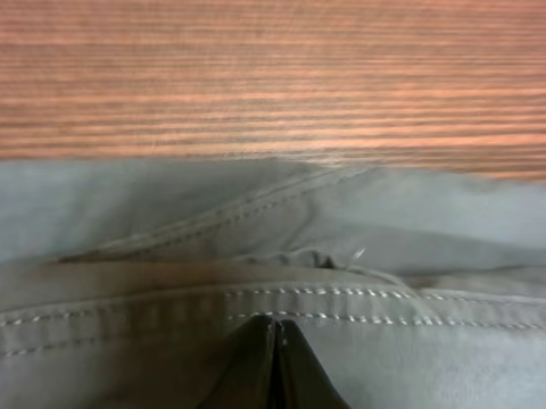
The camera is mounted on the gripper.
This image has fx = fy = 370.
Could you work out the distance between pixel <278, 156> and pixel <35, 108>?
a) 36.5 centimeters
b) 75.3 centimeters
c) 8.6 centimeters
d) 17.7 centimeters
c
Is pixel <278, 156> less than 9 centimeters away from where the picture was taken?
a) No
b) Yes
a
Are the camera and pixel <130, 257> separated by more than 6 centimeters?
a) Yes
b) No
a
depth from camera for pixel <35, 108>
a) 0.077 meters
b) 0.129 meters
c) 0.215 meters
b
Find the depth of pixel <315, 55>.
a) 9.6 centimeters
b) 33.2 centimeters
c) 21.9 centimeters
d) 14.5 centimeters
d
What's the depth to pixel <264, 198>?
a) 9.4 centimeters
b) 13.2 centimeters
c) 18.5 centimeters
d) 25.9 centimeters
b
